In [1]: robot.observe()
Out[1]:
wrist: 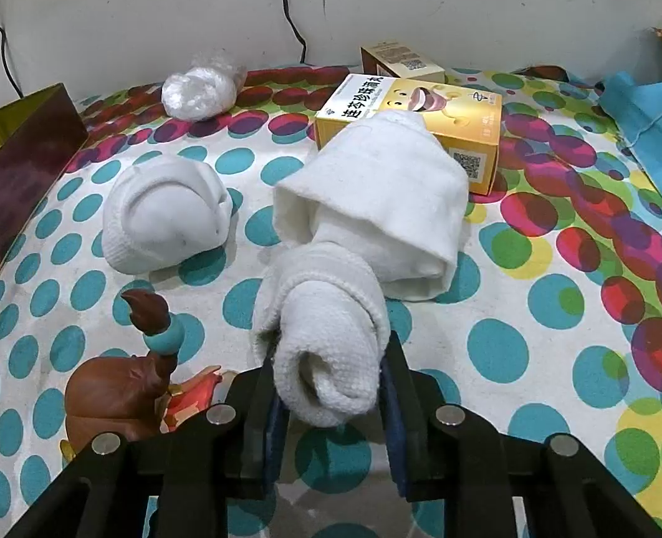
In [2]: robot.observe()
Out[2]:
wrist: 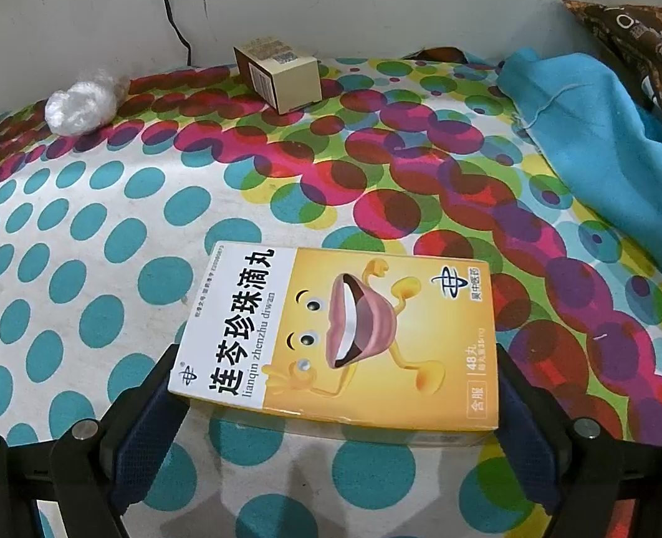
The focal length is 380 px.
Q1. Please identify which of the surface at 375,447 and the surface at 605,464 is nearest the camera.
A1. surface at 605,464

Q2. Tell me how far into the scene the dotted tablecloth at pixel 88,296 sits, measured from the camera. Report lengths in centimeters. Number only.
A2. 13.9

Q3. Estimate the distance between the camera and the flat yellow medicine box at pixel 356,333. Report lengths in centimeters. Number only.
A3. 9.6

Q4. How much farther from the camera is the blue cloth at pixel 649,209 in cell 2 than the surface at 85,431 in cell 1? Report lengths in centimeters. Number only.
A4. 3.2

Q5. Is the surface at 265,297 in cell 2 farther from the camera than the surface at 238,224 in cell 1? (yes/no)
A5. no

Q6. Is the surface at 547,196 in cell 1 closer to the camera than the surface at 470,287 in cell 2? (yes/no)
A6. no

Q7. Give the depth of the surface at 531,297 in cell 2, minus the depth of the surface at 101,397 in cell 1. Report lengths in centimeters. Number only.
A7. 4.0

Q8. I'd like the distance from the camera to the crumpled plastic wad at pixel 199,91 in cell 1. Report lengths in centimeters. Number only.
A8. 21.0

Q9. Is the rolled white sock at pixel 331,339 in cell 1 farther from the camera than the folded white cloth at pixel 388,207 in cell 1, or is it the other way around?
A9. folded white cloth

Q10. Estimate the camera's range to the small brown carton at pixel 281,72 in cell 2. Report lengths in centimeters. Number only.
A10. 17.5

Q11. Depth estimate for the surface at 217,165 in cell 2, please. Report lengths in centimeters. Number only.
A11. 17.7

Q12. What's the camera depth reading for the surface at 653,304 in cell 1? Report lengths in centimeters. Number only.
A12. 11.9

